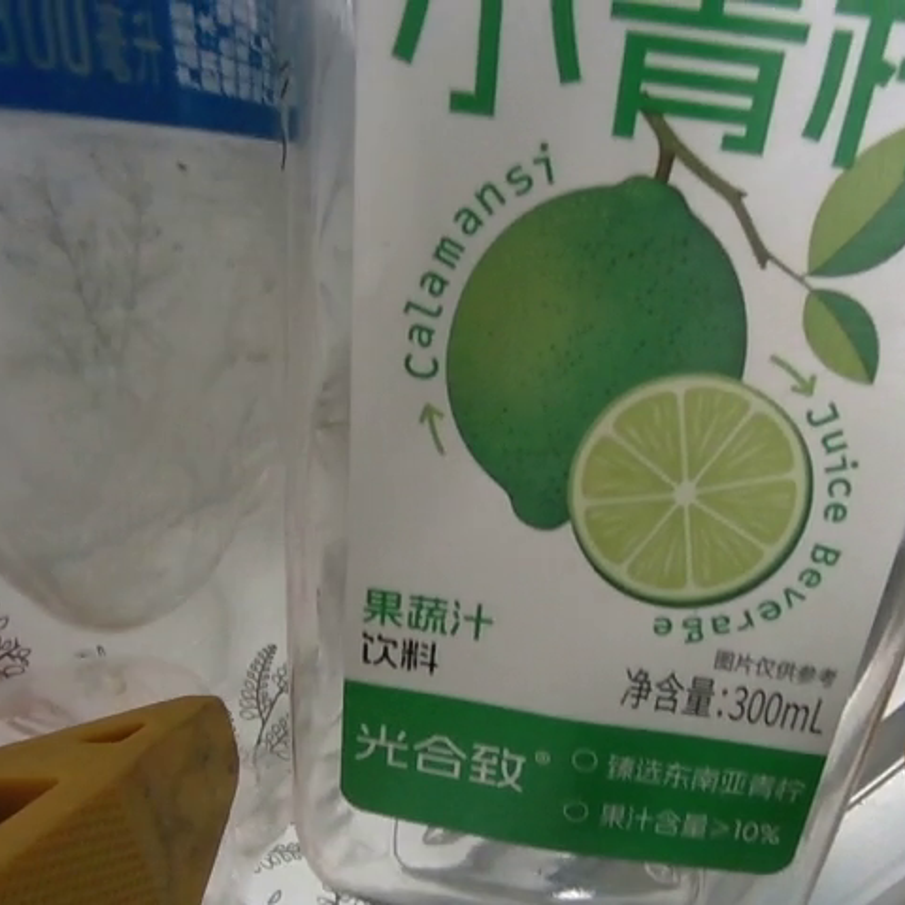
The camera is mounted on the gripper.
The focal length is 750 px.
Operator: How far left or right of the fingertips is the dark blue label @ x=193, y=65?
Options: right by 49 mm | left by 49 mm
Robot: left by 49 mm
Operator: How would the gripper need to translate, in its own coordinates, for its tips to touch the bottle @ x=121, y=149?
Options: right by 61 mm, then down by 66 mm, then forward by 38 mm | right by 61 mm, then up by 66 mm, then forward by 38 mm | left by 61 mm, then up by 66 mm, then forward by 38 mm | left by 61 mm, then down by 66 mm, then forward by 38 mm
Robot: left by 61 mm, then up by 66 mm, then forward by 38 mm
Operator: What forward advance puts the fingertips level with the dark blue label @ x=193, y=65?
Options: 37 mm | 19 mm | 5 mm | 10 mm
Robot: 37 mm
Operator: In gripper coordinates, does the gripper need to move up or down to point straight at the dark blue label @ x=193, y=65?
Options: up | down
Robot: up
